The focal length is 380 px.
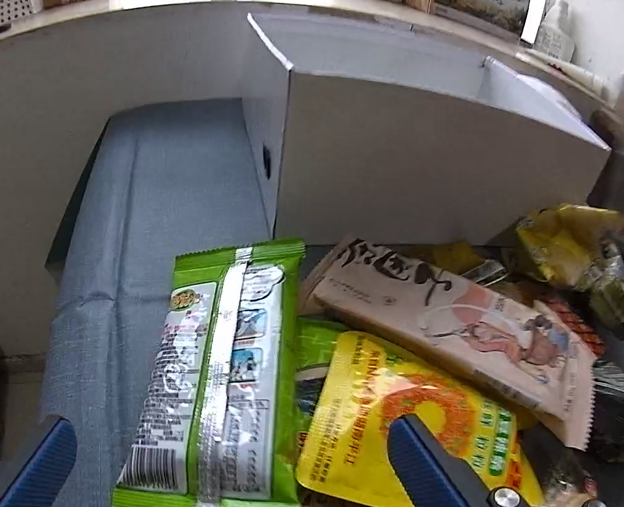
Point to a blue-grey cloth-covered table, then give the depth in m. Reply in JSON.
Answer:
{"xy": [120, 277], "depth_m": 0.211}

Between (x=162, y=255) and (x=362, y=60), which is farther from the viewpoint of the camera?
(x=362, y=60)

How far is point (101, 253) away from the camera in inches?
8.79

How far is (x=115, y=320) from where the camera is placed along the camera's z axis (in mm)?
189

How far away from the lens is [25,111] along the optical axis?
344 mm

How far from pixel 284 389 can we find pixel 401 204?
15.2 centimetres

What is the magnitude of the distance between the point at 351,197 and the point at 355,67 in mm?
209

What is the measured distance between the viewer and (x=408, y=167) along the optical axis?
0.225 metres

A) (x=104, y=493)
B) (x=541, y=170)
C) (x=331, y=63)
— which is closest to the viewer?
(x=104, y=493)

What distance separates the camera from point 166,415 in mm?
136

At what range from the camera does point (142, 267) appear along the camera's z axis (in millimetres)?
219

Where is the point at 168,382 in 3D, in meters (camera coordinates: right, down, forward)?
(-0.061, 0.055, 0.148)

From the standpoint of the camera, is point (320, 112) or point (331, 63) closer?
point (320, 112)

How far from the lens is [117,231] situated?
0.787 ft

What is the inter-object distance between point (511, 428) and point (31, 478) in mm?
190

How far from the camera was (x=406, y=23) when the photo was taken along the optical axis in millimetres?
415

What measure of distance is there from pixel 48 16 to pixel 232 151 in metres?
0.361

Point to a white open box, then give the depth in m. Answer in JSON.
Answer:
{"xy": [427, 166], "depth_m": 0.227}

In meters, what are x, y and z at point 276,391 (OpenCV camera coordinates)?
(-0.013, 0.055, 0.143)
